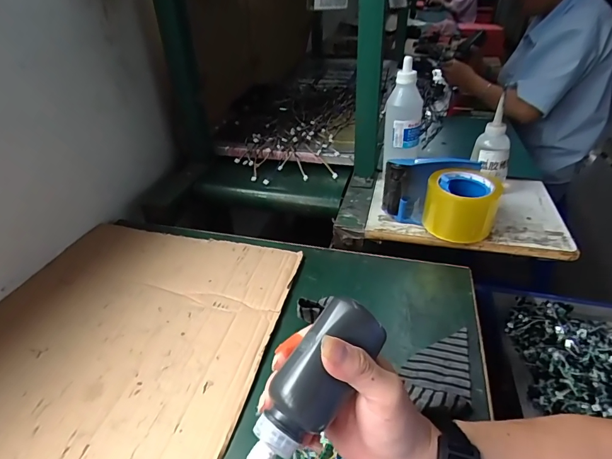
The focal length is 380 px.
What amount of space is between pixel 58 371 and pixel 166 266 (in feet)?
0.615

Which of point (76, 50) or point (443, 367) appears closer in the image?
point (443, 367)

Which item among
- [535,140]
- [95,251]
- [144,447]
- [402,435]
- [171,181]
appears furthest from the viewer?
[535,140]

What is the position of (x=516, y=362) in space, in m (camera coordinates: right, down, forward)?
(0.361, 0.228, 0.649)

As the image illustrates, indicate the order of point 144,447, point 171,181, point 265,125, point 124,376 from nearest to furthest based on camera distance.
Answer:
point 144,447, point 124,376, point 171,181, point 265,125

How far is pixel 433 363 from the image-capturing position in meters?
0.423

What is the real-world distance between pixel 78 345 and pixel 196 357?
0.145m

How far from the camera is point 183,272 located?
0.550 m

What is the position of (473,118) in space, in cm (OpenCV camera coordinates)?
(46.3, -30.6, 104.6)

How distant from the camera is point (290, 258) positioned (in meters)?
0.569

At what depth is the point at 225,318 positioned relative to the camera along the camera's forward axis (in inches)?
18.76

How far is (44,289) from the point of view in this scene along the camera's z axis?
0.530 metres

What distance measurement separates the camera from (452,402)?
37.1cm

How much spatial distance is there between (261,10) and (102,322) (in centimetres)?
104.6

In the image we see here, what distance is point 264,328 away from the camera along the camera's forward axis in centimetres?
46.0

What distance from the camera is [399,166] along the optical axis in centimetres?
58.2

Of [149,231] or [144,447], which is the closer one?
[144,447]

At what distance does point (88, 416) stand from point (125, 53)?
0.583 m

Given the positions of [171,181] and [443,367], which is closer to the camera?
[443,367]

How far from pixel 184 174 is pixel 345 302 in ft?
2.021

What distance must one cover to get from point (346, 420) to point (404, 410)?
2.29 inches

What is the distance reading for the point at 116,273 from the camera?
546mm

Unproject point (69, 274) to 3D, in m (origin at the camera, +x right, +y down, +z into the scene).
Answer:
(-0.345, 0.066, 0.550)
